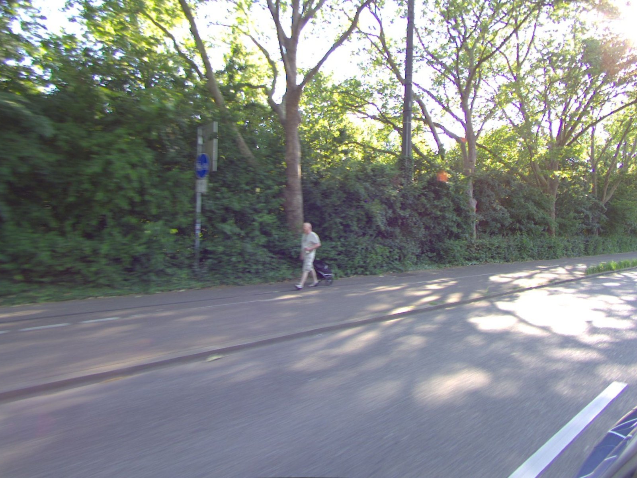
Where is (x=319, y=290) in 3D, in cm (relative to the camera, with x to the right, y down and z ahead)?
(1, 120, 947)

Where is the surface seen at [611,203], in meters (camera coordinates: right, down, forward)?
(24.92, -2.89, 34.62)

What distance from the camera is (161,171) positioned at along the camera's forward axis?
943cm

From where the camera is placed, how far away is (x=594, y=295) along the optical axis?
413 inches

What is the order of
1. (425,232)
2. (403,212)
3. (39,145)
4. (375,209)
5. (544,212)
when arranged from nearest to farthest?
(39,145) < (375,209) < (403,212) < (425,232) < (544,212)

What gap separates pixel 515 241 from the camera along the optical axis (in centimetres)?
2157

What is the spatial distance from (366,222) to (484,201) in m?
9.03

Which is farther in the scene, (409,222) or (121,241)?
(409,222)

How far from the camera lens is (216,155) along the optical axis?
35.2ft

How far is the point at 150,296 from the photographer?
26.3 feet

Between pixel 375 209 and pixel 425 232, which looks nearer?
pixel 375 209

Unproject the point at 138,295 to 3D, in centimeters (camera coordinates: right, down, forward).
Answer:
(-370, 112, 801)

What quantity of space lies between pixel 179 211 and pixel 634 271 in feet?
64.4

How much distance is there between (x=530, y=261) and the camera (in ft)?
68.9

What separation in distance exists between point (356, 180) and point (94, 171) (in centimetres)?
935

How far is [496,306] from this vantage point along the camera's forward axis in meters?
8.95

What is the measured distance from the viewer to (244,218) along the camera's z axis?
1106cm

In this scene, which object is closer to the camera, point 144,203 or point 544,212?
point 144,203

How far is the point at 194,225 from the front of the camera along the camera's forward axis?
10.2 metres

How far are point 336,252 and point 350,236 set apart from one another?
134 centimetres

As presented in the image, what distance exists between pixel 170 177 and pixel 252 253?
2.85m

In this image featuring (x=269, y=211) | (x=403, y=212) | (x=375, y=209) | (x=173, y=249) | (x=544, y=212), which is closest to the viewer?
(x=173, y=249)

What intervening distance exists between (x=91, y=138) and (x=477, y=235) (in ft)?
55.9
